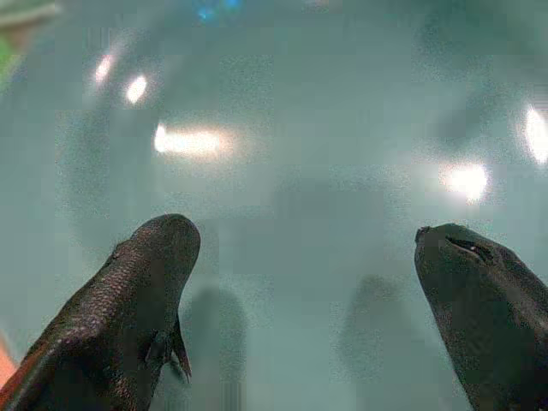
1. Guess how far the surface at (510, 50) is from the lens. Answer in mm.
138 millimeters
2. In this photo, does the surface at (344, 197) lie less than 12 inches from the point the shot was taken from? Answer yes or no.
yes
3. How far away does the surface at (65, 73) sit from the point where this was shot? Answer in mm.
141 millimeters
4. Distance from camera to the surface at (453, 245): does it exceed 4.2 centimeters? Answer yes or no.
yes
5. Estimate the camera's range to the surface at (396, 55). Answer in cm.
14.3 centimeters
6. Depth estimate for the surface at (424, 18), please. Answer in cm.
14.5 centimeters
